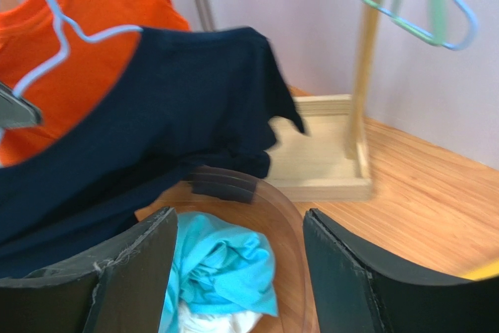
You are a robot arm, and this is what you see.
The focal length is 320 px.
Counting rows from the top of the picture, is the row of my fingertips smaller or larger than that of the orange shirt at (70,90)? Larger.
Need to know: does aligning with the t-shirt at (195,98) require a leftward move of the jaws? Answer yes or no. Yes.
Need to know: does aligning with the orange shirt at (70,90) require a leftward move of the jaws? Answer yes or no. Yes.
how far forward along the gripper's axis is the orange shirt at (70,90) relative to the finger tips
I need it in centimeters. Roughly 31.3 centimeters.
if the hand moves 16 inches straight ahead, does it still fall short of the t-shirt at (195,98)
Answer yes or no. No.
